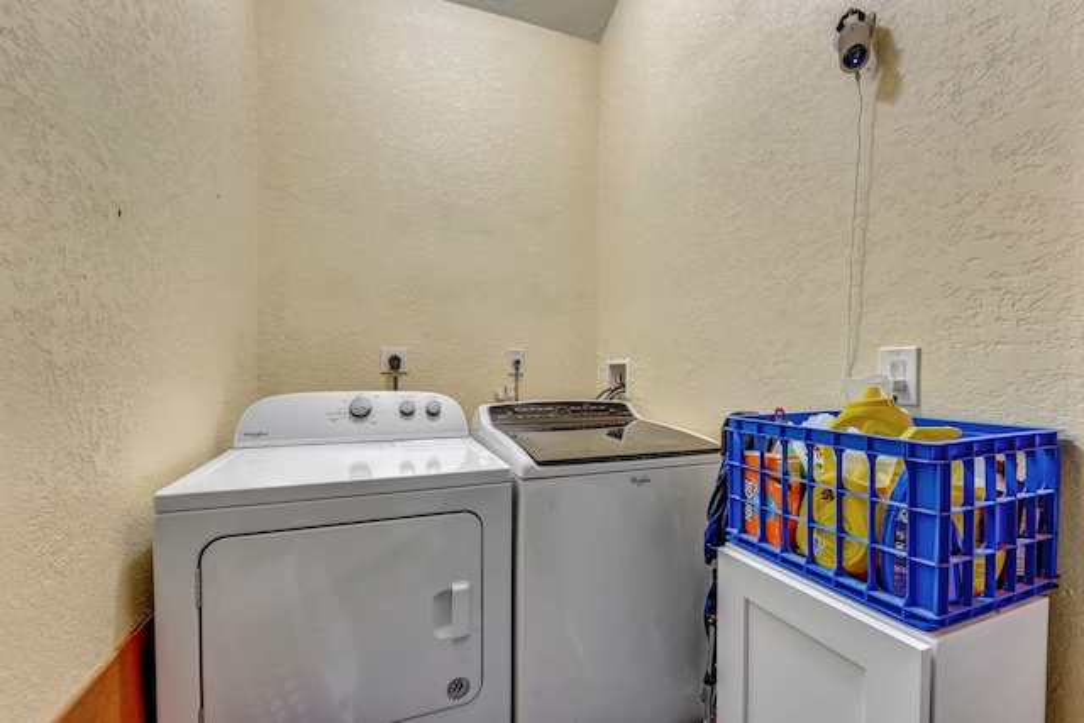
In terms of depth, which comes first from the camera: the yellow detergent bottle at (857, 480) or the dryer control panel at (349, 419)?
Closer: the yellow detergent bottle
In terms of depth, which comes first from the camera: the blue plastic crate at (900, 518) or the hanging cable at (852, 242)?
Closer: the blue plastic crate
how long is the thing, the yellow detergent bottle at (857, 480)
I make the yellow detergent bottle at (857, 480) about 27.4 cm.
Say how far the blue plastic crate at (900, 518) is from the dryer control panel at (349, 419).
Best guess: 125.6 cm.
